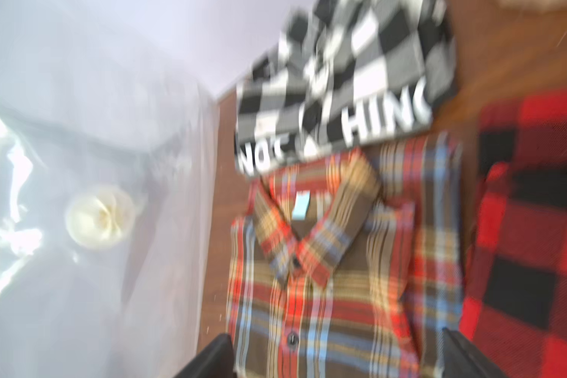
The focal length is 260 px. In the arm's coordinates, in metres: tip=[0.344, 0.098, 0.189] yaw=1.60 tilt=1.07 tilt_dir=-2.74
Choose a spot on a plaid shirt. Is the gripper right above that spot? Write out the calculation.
Plaid shirt: at (332, 281)
Going straight down, the gripper lands at: (428, 349)
Gap right in the picture ≈ -0.083 m
Gap up in the picture ≈ 0.058 m
Picture right, in the arm's axes = (cos(yaw), sin(yaw)) = (cos(1.60), sin(1.60)) = (-0.029, 1.000)
Picture up, in the arm's axes = (-sin(yaw), cos(yaw)) = (-1.000, -0.029)
Move = gap right * picture right + gap up * picture up = -0.083 * (-0.029, 1.000) + 0.058 * (-1.000, -0.029) = (-0.056, -0.085) m
Goal = tip + move = (0.344, 0.098) + (-0.056, -0.085) = (0.288, 0.013) m
Length of the move = sqrt((-0.056)^2 + (-0.085)^2) = 0.102 m
Lined up (within 0.02 m)? 0.102 >= 0.02, so no
